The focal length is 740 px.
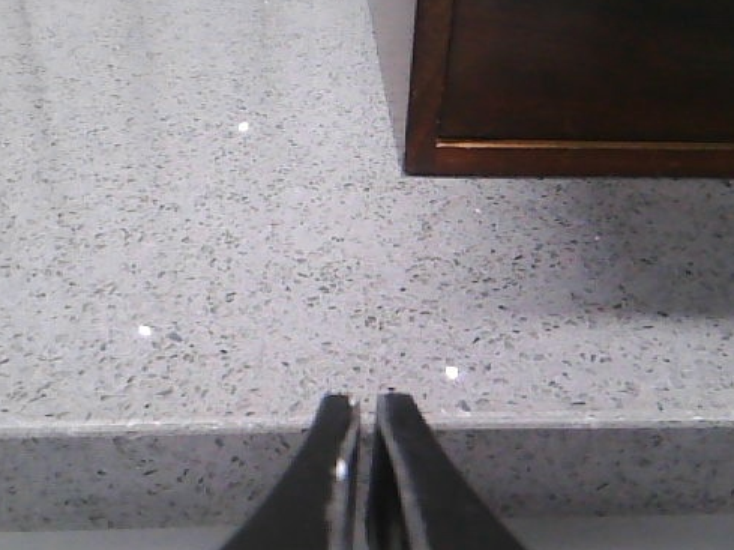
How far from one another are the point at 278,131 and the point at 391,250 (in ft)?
0.32

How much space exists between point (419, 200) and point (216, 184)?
0.08 meters

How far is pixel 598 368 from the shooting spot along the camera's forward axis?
8.05 inches

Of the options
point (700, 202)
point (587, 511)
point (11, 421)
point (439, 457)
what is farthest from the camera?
point (700, 202)

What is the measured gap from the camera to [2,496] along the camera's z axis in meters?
0.20

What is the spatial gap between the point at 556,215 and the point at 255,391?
0.13 m

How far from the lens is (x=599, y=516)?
20.7 centimetres

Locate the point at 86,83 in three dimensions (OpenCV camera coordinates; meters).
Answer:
(-0.131, -0.089, 0.344)

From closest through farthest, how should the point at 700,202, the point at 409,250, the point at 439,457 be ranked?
the point at 439,457
the point at 409,250
the point at 700,202

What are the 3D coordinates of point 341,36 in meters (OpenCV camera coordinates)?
(-0.014, -0.133, 0.407)

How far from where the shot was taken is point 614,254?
0.809 feet

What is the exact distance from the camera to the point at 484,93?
0.27 m

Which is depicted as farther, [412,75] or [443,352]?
[412,75]

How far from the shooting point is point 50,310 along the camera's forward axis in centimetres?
21.8

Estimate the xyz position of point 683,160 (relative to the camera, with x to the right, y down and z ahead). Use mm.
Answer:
(120, -44, 280)

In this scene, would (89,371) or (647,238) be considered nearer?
(89,371)

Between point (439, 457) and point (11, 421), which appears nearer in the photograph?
point (439, 457)

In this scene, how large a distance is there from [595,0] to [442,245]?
96 millimetres

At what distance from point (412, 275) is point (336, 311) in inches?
1.16

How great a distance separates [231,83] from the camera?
1.152 ft

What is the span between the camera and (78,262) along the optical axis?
0.24 meters

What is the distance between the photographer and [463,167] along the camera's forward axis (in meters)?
0.28

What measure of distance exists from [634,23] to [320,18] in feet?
0.74
